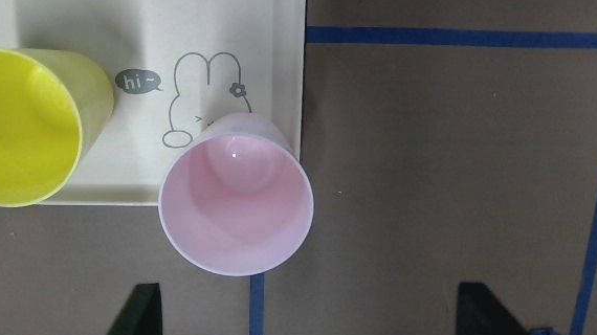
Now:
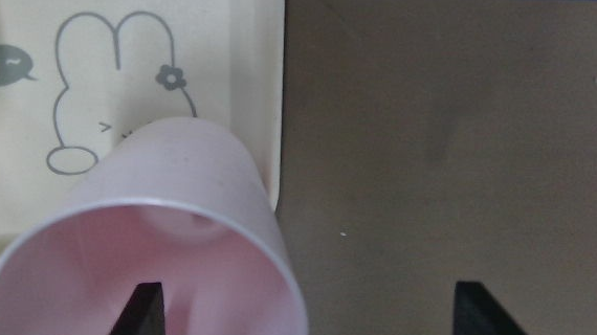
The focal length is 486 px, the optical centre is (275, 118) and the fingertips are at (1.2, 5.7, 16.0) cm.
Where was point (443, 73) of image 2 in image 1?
[398, 90]
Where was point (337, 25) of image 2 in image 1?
[334, 61]
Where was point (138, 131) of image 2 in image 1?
[217, 121]
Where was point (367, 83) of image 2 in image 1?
[351, 96]
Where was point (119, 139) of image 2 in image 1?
[206, 126]
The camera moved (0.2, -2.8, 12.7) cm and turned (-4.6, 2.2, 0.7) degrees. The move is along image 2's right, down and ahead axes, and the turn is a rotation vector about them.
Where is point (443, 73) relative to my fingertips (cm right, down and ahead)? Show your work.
Match in image 1: (398, 90)
Lens distortion: small
Without the rotation = (398, 90) rotated by (4.6, -2.2, -0.7) degrees = (379, 50)
Disparity in x = 379 - 443 = -64 px
Pixels from centre = 379 - 275 = 104 px
Depth = (focal length × move right - pixels from centre × move ahead) / disparity = (486 × 0.2 - 104 × 12.7) / (-64) = (97.2 - 1320.8) / (-64) = -1223.6 / (-64) = 19.1 cm
Right of the camera = (x - centre x) × depth / focal length = (443 - 275) × 19.1 / 486 = 6.6 cm
Down from the camera = (y - centre y) × depth / focal length = (73 - 118) × 19.1 / 486 = -1.8 cm
Offset = (right, down, depth) - fingertips = (6.6, -1.8, 19.1) - (1.2, 5.7, 16.0) = (5.4, -7.5, 3.1) cm
If I closed now, would that point be between the fingertips? no
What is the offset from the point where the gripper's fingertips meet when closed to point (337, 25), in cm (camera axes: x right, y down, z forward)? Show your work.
Match in image 1: (334, 61)
Lens distortion: small
Without the rotation = (334, 61) rotated by (4.6, -2.2, -0.7) degrees = (315, 21)
Disparity in x = 315 - 337 = -22 px
Pixels from centre = 315 - 275 = 40 px
Depth = (focal length × move right - pixels from centre × move ahead) / disparity = (486 × 0.2 - 40 × 12.7) / (-22) = (97.2 - 508) / (-22) = -410.8 / (-22) = 18.7 cm
Right of the camera = (x - centre x) × depth / focal length = (337 - 275) × 18.7 / 486 = 2.4 cm
Down from the camera = (y - centre y) × depth / focal length = (25 - 118) × 18.7 / 486 = -3.6 cm
Offset = (right, down, depth) - fingertips = (2.4, -3.6, 18.7) - (1.2, 5.7, 16.0) = (1.2, -9.3, 2.7) cm
If I closed now, would that point be between the fingertips? no
